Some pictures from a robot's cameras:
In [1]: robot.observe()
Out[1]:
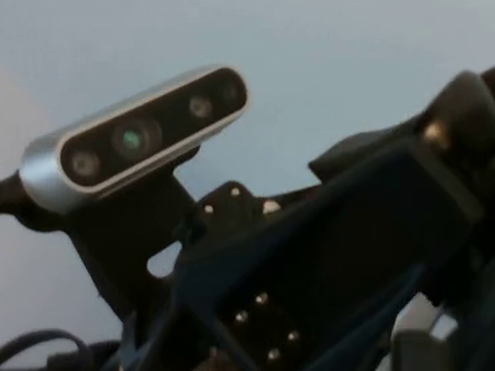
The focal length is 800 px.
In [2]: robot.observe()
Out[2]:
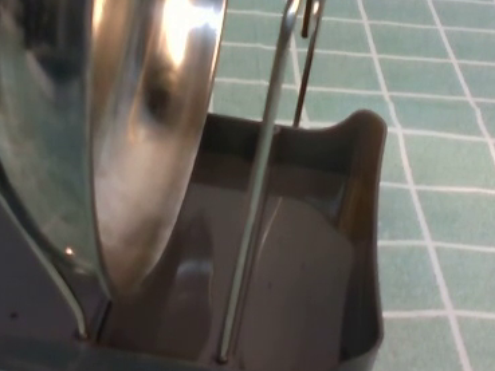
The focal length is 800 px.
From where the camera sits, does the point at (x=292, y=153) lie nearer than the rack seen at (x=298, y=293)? no
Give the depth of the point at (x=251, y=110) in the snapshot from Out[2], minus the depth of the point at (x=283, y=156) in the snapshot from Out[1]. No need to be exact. -19 inches
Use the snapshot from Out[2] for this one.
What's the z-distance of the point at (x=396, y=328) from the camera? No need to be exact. approximately 13 inches
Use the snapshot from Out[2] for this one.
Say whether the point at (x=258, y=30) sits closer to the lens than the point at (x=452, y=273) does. no
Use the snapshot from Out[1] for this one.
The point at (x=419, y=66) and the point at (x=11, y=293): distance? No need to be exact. approximately 20 inches
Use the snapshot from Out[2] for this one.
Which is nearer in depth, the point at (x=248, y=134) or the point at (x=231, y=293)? the point at (x=231, y=293)
